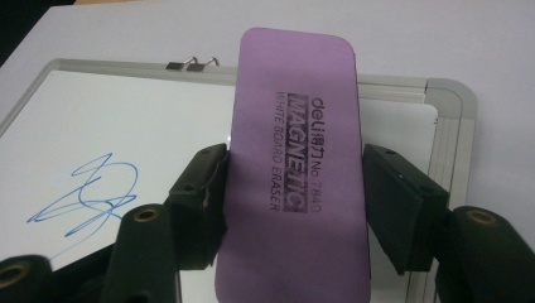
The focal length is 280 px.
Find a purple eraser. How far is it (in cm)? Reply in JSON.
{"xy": [292, 259], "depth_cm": 8.4}
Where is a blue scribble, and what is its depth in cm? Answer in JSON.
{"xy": [95, 208], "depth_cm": 21.1}
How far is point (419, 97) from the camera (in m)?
0.157
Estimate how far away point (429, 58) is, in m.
0.178
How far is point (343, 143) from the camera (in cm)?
9.5
